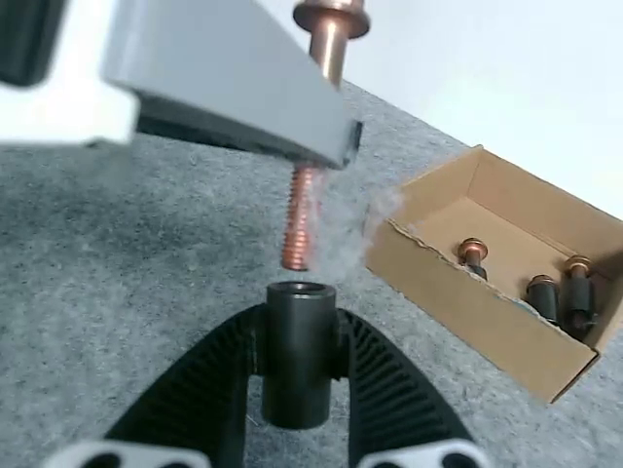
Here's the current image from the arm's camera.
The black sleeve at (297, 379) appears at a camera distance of 115 millimetres.
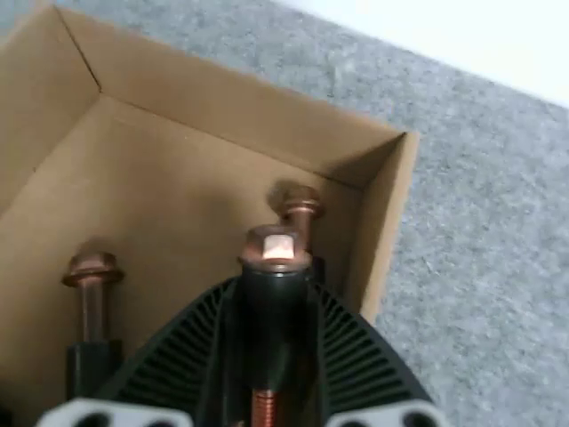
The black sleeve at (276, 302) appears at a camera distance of 113 millimetres.
